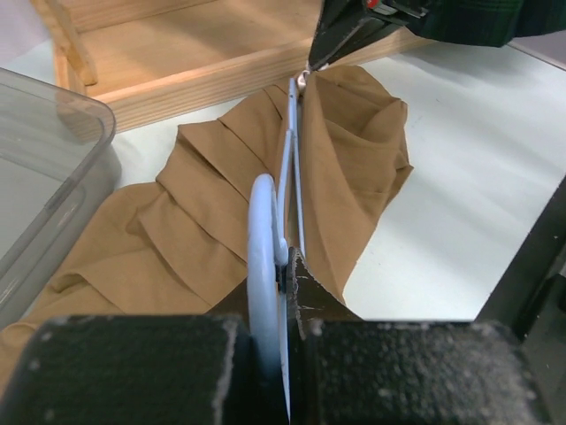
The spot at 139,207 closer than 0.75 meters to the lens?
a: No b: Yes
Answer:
b
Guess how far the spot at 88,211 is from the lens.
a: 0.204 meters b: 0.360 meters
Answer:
b
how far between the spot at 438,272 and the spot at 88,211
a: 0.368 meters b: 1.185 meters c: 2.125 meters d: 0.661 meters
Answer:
a
